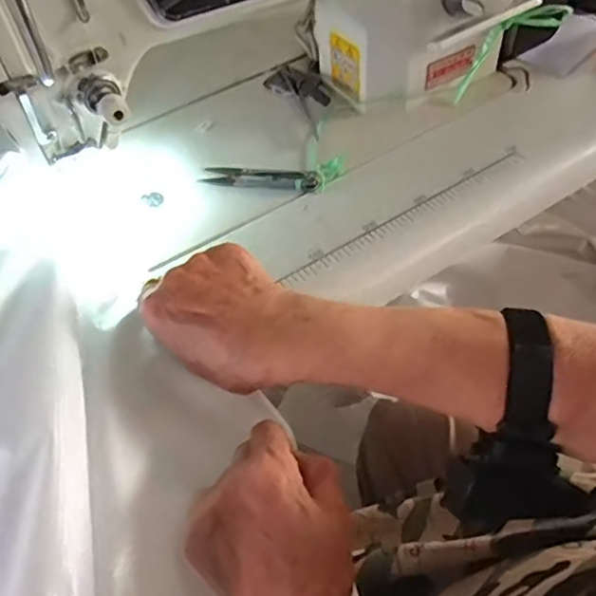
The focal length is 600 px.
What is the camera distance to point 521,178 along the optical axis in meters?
0.482

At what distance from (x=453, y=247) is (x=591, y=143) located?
0.585ft

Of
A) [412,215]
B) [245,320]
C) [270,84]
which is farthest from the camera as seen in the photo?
[270,84]

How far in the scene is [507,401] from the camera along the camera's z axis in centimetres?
31.2

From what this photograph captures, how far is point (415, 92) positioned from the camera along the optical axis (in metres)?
0.515

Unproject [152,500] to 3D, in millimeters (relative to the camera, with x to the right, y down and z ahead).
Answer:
(-80, 112, 328)

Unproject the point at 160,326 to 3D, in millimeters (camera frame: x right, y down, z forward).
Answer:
(-80, 17, 346)

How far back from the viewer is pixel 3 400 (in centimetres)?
32.3

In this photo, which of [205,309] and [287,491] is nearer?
[287,491]

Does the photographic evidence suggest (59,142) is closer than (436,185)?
Yes

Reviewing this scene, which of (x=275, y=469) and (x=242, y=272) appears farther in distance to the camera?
(x=242, y=272)

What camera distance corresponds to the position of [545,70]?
0.541 meters

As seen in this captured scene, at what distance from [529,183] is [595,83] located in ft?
0.417

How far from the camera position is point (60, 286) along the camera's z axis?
0.389 metres

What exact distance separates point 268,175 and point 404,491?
0.330 meters

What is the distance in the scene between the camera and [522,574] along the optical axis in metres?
0.387

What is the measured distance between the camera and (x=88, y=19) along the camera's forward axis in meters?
0.348

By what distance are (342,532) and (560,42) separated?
1.605 ft

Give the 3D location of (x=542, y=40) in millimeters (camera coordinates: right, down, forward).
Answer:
(219, -231, 534)

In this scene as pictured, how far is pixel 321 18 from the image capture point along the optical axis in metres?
0.521

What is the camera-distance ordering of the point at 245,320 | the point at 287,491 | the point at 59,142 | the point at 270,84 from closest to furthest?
the point at 287,491 < the point at 245,320 < the point at 59,142 < the point at 270,84

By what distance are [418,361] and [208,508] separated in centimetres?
13.2
